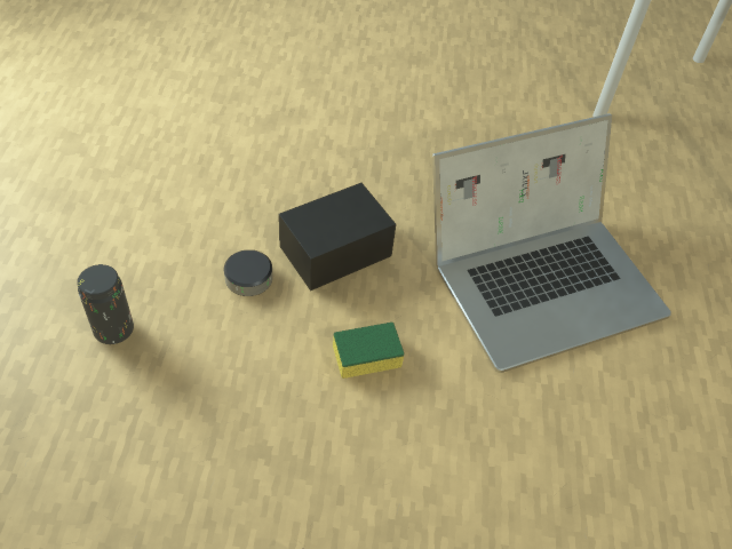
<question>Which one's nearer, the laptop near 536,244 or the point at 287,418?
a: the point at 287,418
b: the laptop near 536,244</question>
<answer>a</answer>
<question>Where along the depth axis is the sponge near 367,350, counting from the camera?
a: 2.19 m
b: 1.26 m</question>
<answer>b</answer>
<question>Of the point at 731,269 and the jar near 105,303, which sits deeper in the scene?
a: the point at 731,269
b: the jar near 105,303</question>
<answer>a</answer>
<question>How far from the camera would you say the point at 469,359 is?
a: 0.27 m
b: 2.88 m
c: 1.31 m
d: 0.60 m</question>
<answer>c</answer>
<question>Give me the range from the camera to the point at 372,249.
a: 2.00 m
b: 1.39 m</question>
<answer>b</answer>
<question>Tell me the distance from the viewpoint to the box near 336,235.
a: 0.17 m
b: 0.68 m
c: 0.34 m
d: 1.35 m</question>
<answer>d</answer>
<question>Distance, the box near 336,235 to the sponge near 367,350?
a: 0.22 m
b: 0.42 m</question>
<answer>a</answer>
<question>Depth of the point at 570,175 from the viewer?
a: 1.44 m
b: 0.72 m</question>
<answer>a</answer>
